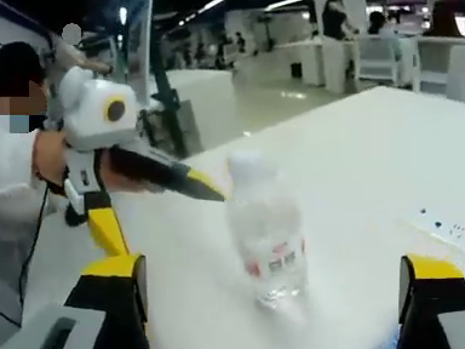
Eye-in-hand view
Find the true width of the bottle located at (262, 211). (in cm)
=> Width-wise, the bottle located at (262, 211) comes in at 5.2 centimetres.
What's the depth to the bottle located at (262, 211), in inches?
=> The bottle located at (262, 211) sits 6.8 inches from the camera.
